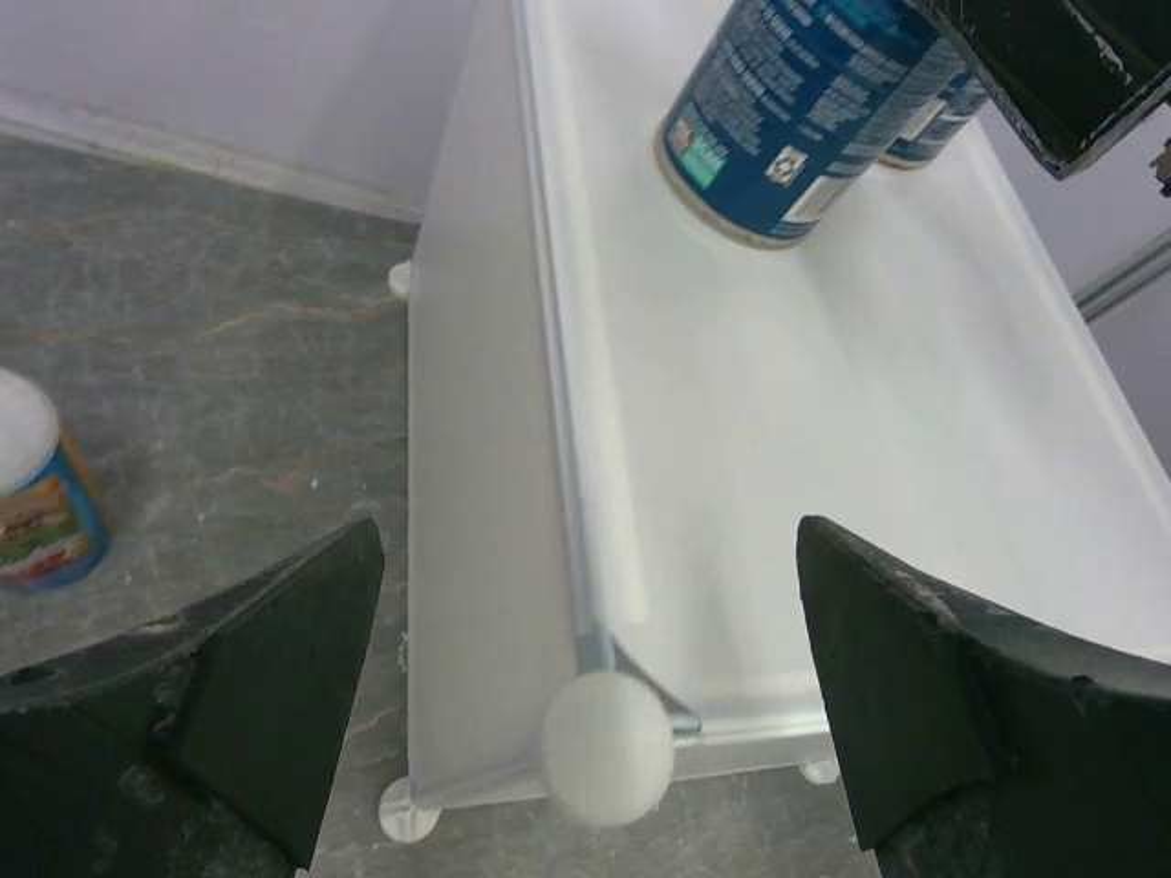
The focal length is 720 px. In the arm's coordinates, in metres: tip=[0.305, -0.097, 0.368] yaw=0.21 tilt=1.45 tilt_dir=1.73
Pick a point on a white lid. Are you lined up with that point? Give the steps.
White lid: pixel (30, 428)
Where the gripper would land, going straight down: (376, 760)
Gap right in the picture ≈ -0.185 m
Gap up in the picture ≈ 0.112 m
Picture right, in the arm's axes = (cos(yaw), sin(yaw)) = (cos(0.21), sin(0.21)) = (0.978, 0.208)
Picture up, in the arm's axes = (-sin(yaw), cos(yaw)) = (-0.208, 0.978)
Move = gap right × picture right + gap up × picture up = -0.185 × (0.978, 0.208) + 0.112 × (-0.208, 0.978) = (-0.204, 0.071) m
Target = tip + move = (0.305, -0.097) + (-0.204, 0.071) = (0.101, -0.026) m
Length of the move = √((-0.204)² + 0.071²) = 0.216 m
Lined up (within 0.02 m)? 0.216 ≥ 0.02, so no
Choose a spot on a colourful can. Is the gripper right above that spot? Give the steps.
Colourful can: pixel (802, 90)
Where the gripper would land, going straight down: (376, 760)
Gap right in the picture ≈ 0.075 m
Gap up in the picture ≈ 0.172 m
Picture right, in the arm's axes = (cos(yaw), sin(yaw)) = (cos(0.21), sin(0.21)) = (0.978, 0.208)
Picture up, in the arm's axes = (-sin(yaw), cos(yaw)) = (-0.208, 0.978)
Move = gap right × picture right + gap up × picture up = 0.075 × (0.978, 0.208) + 0.172 × (-0.208, 0.978) = (0.038, 0.184) m
Target = tip + move = (0.305, -0.097) + (0.038, 0.184) = (0.343, 0.087) m
Length of the move = √(0.038² + 0.184²) = 0.188 m
Lined up (within 0.02 m)? 0.188 ≥ 0.02, so no
